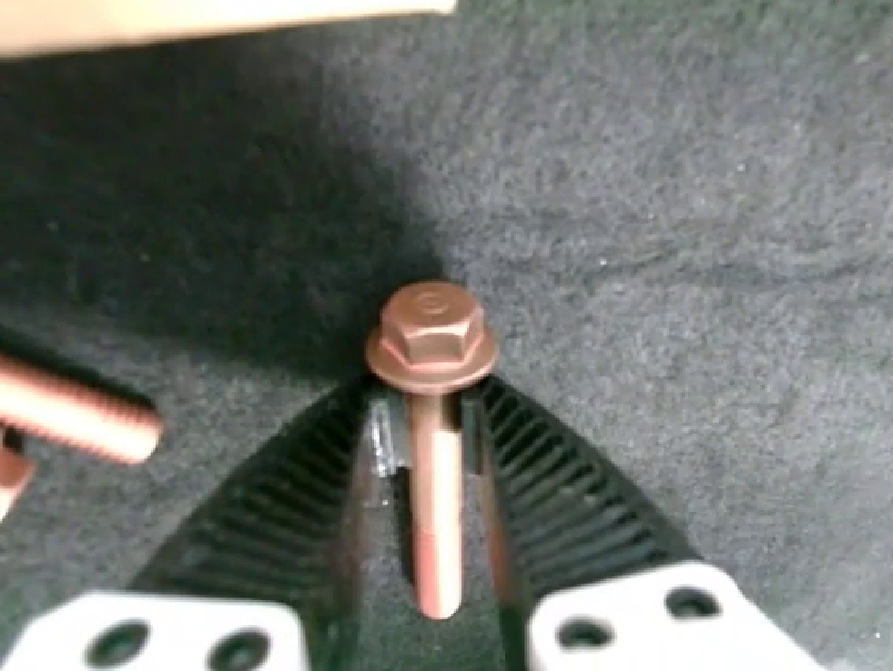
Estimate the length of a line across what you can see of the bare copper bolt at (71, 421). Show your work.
Physical size ≈ 1.0 cm
Opposite edges: (63, 445), (84, 387)
Size in pixels = √((84 - 63)² + (445 - 387)²) = 62 px
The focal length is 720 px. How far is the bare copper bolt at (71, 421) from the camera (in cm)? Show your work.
Distance = focal length × physical size / size in pixels = 720 × 1.0 / 62 = 11.6 cm
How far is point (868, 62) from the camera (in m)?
0.12
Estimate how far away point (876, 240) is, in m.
0.14
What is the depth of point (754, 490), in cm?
17.0
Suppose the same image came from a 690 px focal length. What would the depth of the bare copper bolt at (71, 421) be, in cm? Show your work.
Distance = focal length × physical size / size in pixels = 690 × 1.0 / 62 = 11.1 cm
